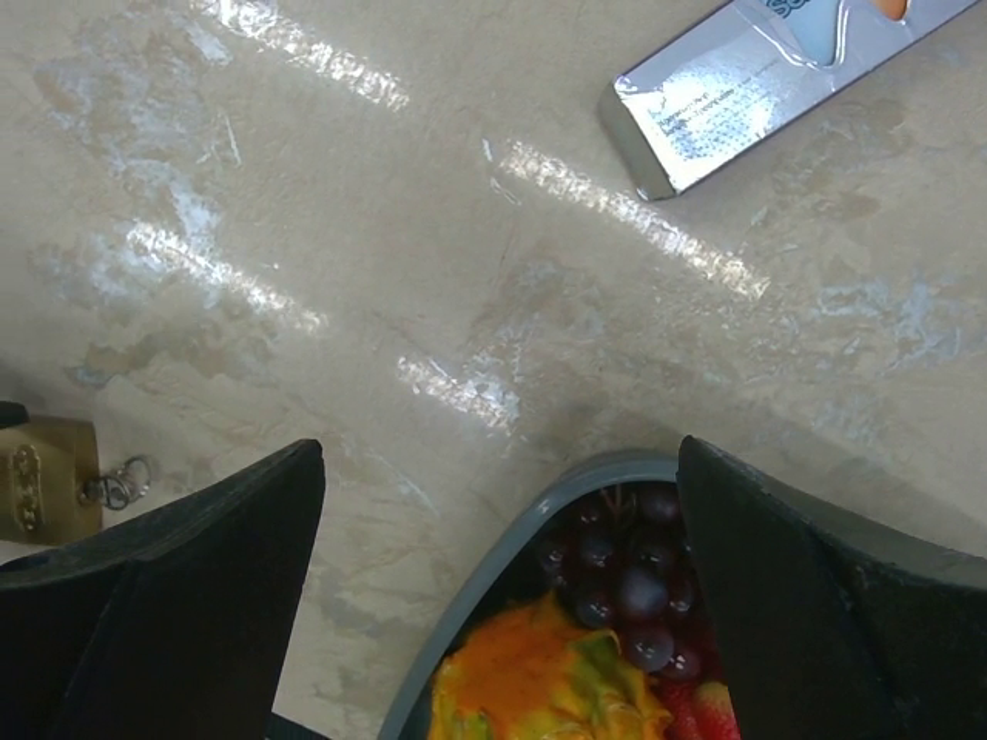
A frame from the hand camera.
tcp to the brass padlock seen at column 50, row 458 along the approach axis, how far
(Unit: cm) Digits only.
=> 7.6
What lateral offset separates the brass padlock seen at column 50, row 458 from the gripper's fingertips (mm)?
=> left by 223
